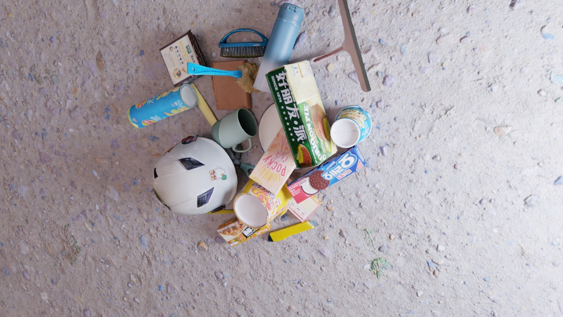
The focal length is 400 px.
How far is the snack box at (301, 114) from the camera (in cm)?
96.1
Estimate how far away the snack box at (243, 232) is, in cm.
120.4
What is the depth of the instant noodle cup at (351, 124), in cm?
98.1
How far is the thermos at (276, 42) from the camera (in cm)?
99.2
